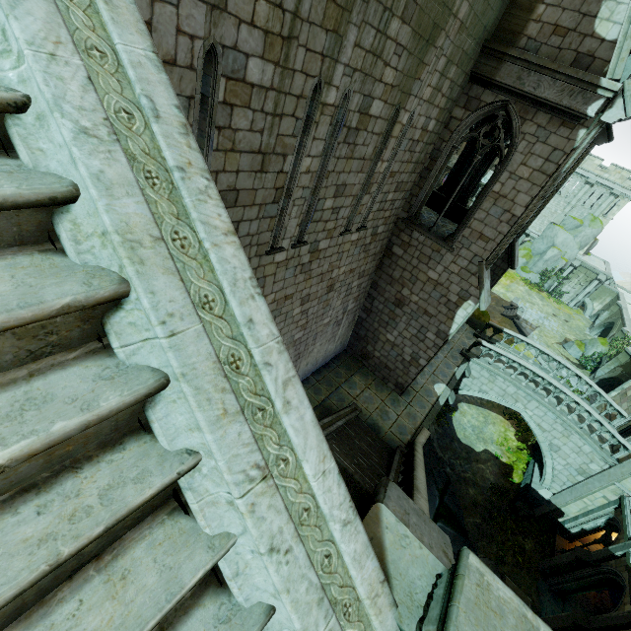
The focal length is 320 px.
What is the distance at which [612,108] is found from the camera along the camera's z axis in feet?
27.0

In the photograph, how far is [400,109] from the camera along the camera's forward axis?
8.03 meters

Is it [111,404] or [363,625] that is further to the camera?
[363,625]

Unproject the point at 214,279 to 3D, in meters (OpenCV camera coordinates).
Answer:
(-0.47, -0.17, 1.45)

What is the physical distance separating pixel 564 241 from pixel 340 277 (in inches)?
1848

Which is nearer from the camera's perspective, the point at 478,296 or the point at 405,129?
the point at 405,129

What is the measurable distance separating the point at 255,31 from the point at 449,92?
24.6 ft

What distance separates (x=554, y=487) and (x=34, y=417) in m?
25.8

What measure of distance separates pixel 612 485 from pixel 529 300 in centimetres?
3201

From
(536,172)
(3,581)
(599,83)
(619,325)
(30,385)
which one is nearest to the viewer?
(3,581)

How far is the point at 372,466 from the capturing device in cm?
973

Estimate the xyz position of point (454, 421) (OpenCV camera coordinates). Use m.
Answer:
(10.52, 8.05, 23.97)

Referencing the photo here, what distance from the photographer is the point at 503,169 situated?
1005 cm

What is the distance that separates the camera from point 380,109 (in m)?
7.43

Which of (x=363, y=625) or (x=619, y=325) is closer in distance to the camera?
(x=363, y=625)

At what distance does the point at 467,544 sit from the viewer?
17.9 meters

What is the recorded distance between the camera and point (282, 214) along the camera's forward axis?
7258mm

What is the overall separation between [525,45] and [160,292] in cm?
1238

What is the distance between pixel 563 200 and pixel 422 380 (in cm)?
4356

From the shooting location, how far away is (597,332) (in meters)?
40.8

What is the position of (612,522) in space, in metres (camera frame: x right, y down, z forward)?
(15.74, 10.94, 16.70)

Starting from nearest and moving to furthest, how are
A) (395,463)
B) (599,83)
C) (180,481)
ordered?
(180,481)
(599,83)
(395,463)

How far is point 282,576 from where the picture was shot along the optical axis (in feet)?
4.35
